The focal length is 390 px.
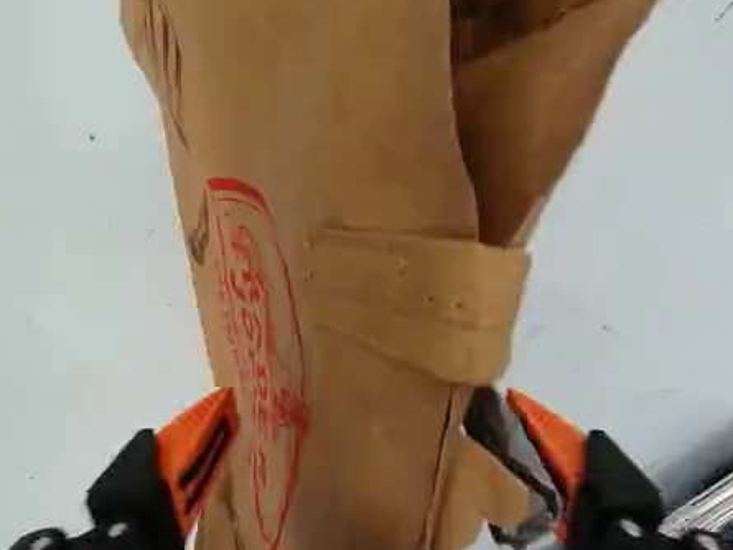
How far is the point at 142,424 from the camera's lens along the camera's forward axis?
38.6 centimetres

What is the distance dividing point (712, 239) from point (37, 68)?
0.588 m

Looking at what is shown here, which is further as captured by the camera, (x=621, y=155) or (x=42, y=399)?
(x=42, y=399)

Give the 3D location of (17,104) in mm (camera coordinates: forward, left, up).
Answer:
(329, 278, 134)

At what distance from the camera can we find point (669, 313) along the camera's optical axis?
373mm

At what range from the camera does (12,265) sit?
35.3cm

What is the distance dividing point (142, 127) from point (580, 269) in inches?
15.53

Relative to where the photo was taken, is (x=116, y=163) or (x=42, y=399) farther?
(x=42, y=399)

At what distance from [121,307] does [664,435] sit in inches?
22.27

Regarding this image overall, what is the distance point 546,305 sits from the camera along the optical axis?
0.369 meters

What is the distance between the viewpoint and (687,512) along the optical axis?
35.8cm

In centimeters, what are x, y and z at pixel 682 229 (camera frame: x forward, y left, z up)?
(35.8, -28.6, 4.0)

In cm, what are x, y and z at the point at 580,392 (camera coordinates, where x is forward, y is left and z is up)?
(38.7, -21.8, -12.0)

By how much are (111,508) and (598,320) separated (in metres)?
0.400

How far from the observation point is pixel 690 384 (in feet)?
1.272

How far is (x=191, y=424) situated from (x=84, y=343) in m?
0.299

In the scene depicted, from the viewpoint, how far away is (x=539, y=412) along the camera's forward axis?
155mm

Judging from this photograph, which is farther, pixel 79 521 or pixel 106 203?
pixel 79 521

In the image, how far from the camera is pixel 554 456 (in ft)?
0.426

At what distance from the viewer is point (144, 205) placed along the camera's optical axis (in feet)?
1.133

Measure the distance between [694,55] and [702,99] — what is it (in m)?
0.035
